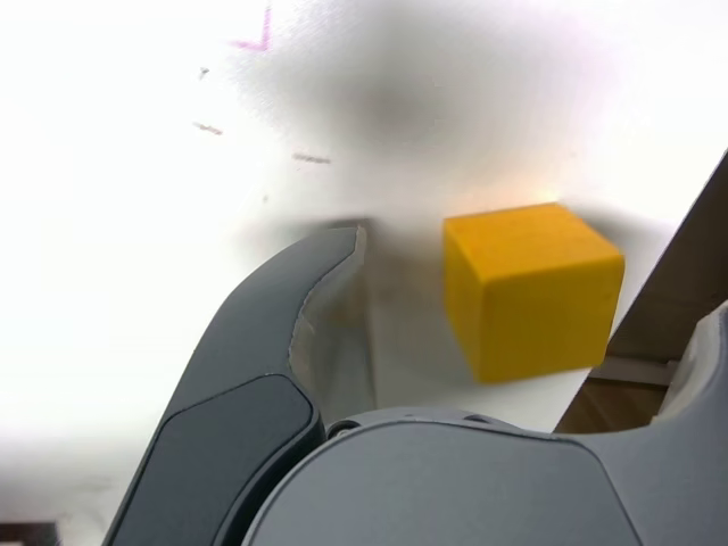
Q: Estimate how far from the lens the yellow cube @ (x=529, y=286) is. Report lengths in inches. Roughly is fine. Don't use digits.
A: Five inches
Q: In this picture, how far from the camera is the surface at (x=396, y=33) (inches)? Roughly is fine. Don't use digits.
A: Five inches
Q: If I'm looking through this camera, how far away is the surface at (x=551, y=427) (inches)? Roughly is fine. Don't use digits.
A: Nine inches
